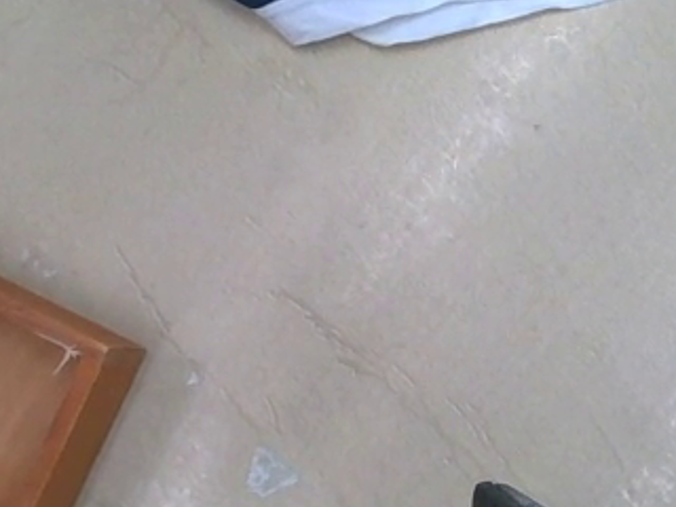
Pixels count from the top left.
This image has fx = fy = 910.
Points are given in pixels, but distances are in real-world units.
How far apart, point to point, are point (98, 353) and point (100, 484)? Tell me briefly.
They're about 0.068 m apart.
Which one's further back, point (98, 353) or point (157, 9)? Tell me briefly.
The farther one is point (157, 9).
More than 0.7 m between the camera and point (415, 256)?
No.
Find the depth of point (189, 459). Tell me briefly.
I'd estimate 0.311 m.
